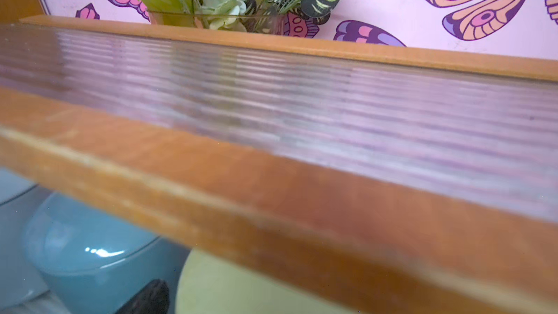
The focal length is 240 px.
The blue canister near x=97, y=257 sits 9 cm from the gripper's fingertips.
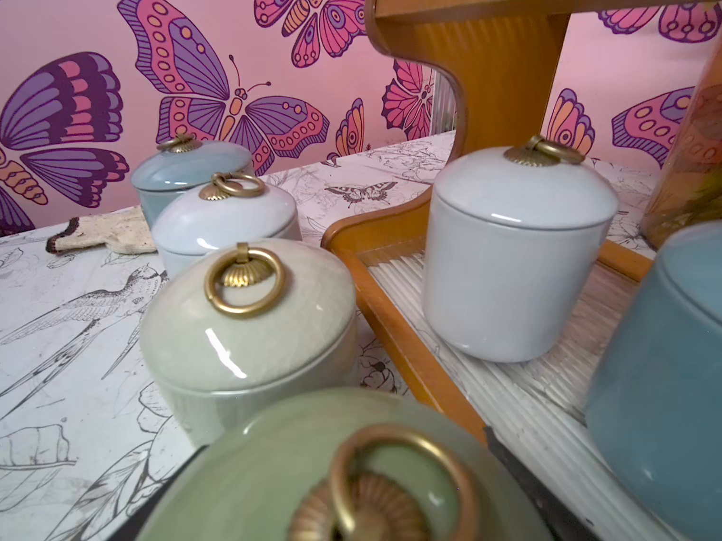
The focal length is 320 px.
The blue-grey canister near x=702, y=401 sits 10 cm from the gripper's fingertips.
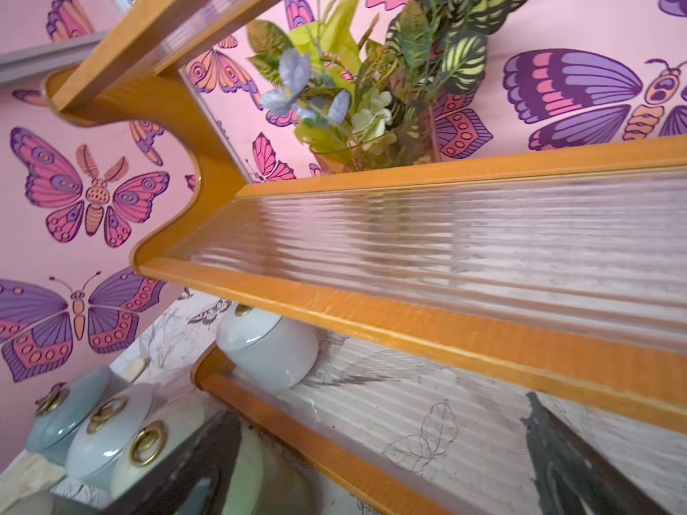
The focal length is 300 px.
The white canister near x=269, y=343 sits 20 cm from the gripper's fingertips.
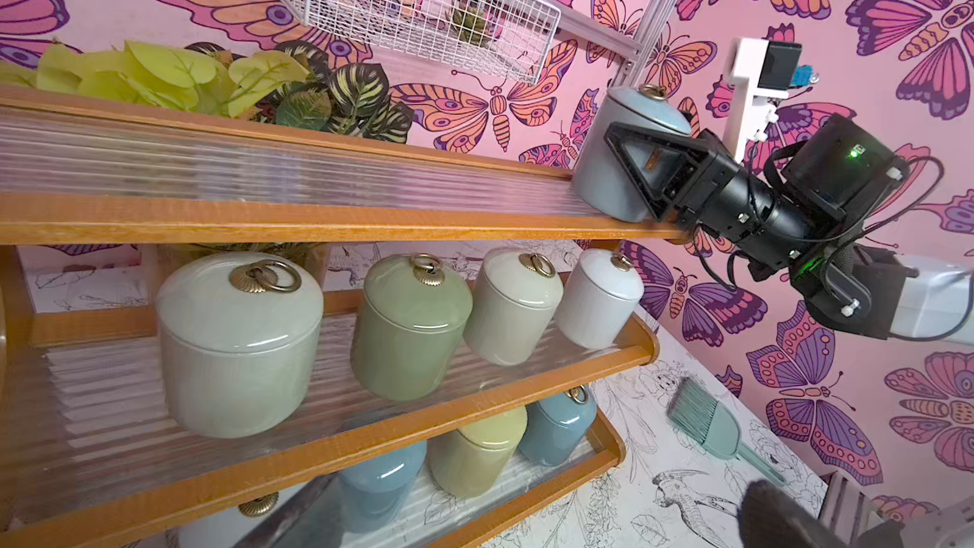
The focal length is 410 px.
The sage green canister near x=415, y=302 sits 19 cm from the gripper's fingertips.
